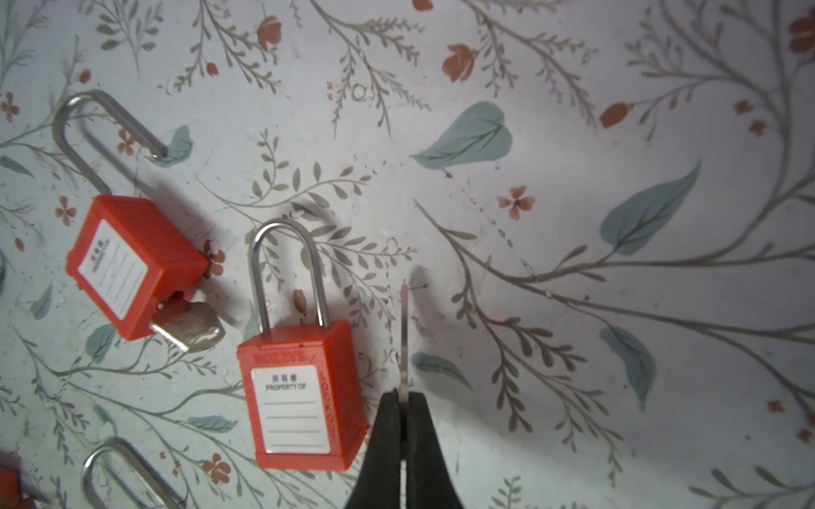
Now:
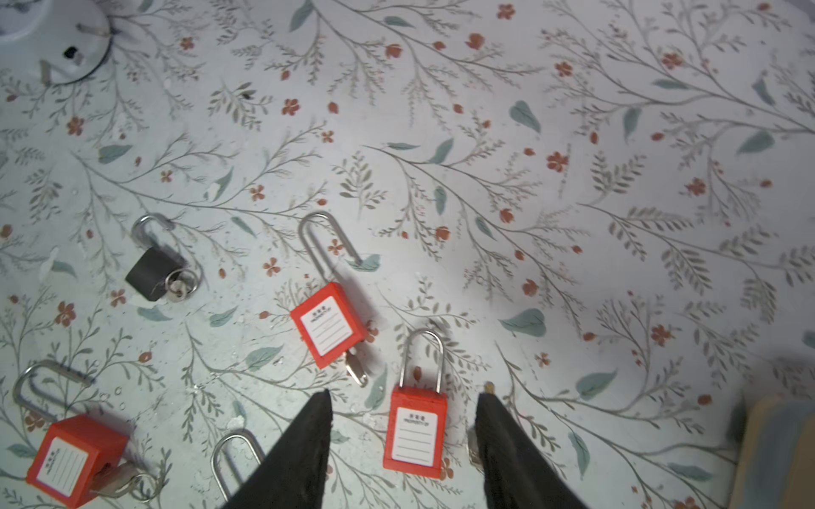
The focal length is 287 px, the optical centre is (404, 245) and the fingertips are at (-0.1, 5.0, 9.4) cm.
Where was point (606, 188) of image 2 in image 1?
out of view
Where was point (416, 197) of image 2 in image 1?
out of view
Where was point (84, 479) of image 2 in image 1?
out of view
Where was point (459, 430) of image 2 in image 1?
[390, 373]
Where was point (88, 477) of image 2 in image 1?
out of view
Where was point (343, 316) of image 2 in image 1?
[128, 247]
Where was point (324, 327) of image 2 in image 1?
[112, 275]
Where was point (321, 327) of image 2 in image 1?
[108, 275]
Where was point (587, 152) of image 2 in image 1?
out of view
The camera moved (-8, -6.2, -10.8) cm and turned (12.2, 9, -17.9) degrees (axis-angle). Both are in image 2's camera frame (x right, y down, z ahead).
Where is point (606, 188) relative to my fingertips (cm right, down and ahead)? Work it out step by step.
Same point in image 1: out of view, so can't triangulate
Depth by eye ≈ 23.0 cm
Right of the camera ≈ 16.3 cm
Down from the camera ≈ -4.3 cm
Offset = (right, down, depth) - fingertips = (16.3, -4.3, 23.0) - (-0.1, 5.0, 9.4) = (16.4, -9.3, 13.6) cm
Between the fingers? no
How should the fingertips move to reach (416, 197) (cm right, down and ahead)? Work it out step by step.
Same point in image 1: out of view, so can't triangulate
Depth by eye ≈ 23.8 cm
Right of the camera ≈ 0.9 cm
Down from the camera ≈ -3.8 cm
Offset = (right, down, depth) - fingertips = (0.9, -3.8, 23.8) - (-0.1, 5.0, 9.4) = (1.0, -8.8, 14.4) cm
Between the fingers? no
